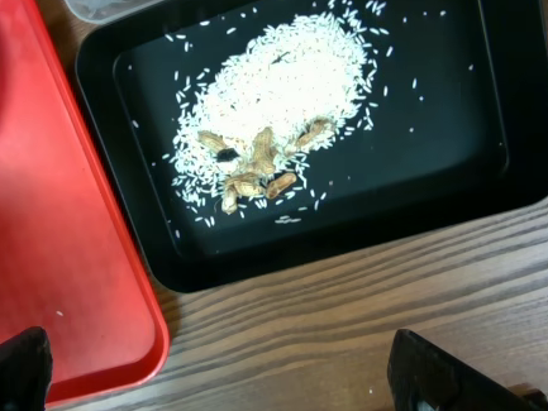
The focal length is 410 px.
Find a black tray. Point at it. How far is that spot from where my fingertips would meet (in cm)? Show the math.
Where the fingertips would meet: pixel (217, 348), depth: about 9.5 cm
Black tray: pixel (434, 177), depth: about 28.9 cm
Forward = object depth - fingertip depth = 28.9 - 9.5 = 19.4 cm
Right of the fingertips: about 15.3 cm
Down from the fingertips: about -4.9 cm
Straight-line distance = sqrt(forward^2 + right^2 + down^2) = sqrt(19.4^2 + 15.3^2 + (-4.9)^2) = 25.2 cm
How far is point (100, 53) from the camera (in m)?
0.28
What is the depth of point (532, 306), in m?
0.30
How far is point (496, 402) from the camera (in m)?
0.06
